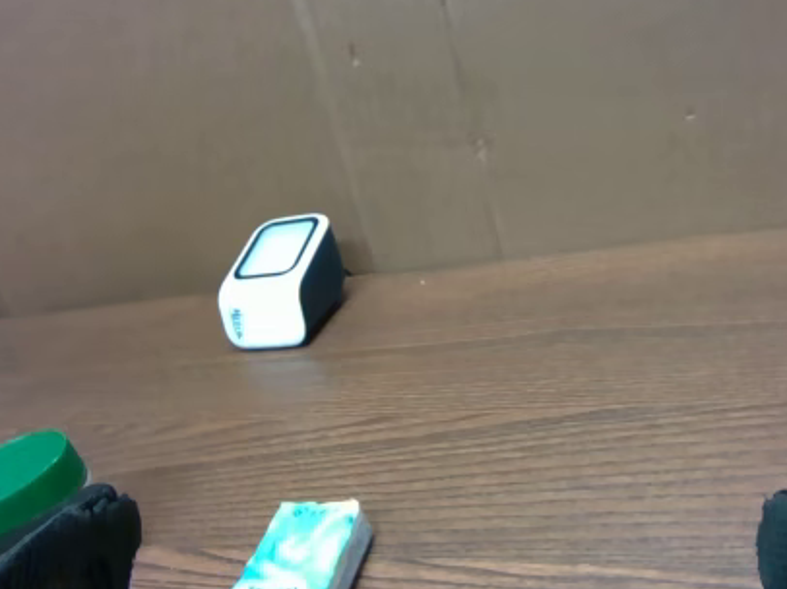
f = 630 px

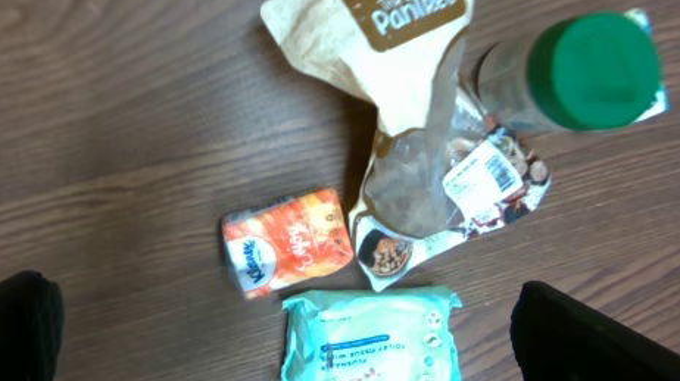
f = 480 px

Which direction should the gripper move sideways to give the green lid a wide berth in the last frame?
left
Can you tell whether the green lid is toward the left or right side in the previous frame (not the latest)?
left
